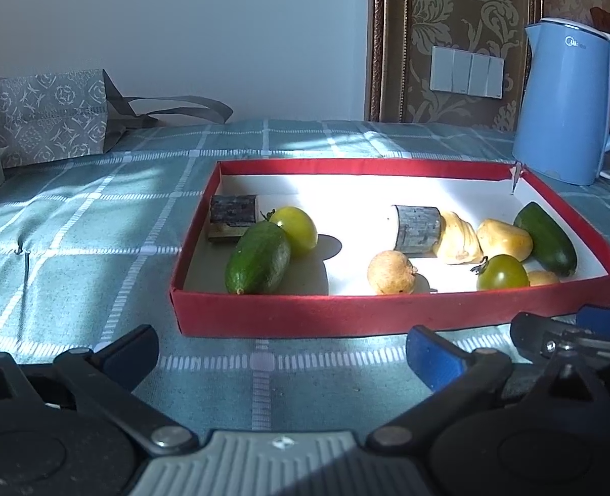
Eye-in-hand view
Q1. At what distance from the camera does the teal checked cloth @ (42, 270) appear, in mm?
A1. 236

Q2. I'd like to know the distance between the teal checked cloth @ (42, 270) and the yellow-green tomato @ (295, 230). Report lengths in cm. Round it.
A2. 19

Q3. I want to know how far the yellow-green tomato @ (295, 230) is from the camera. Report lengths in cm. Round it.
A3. 24

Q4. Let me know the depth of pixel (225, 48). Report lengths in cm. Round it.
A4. 62

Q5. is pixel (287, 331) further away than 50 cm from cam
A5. nope

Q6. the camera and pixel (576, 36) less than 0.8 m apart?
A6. yep

